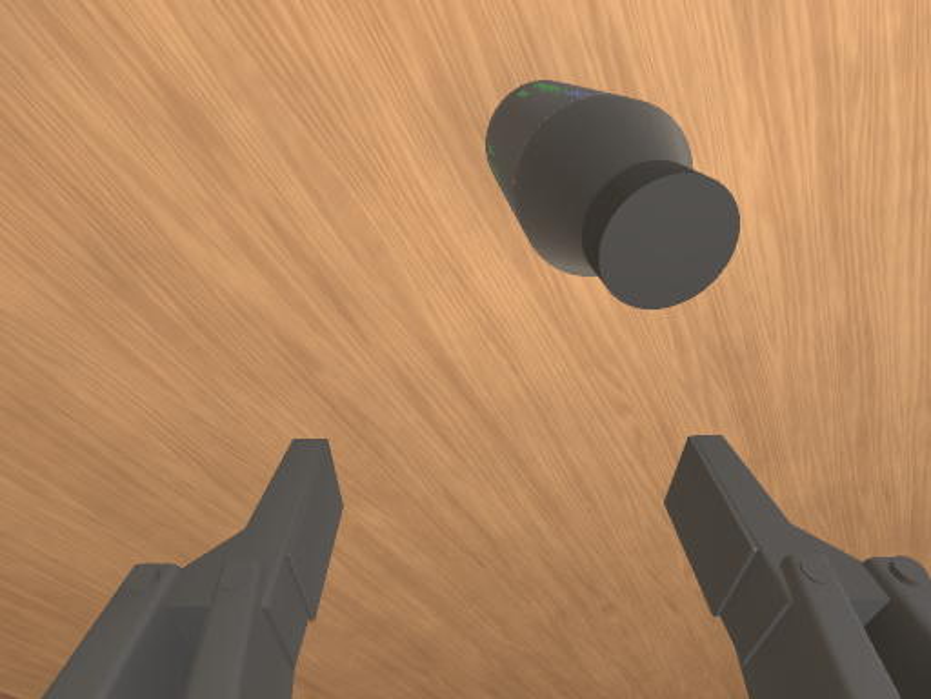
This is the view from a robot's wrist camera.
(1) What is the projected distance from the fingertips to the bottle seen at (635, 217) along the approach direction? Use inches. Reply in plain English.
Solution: In the gripper's forward direction, the gap from the tips to the bottle seen at (635, 217) measures 0.7in.
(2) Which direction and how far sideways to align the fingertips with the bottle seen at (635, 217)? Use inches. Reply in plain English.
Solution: The off-center distance of the bottle seen at (635, 217) from the gripper centerline is 1.0in to the right.
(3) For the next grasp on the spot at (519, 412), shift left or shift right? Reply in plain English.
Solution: From the hand's current position, the spot at (519, 412) is to the right.
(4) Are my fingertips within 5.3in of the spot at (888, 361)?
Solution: no
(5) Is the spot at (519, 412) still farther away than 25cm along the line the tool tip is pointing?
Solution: no
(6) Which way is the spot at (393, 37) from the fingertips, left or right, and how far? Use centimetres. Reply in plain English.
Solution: In the left-right direction, the spot at (393, 37) is displaced from the claw by 3.7cm to the left.
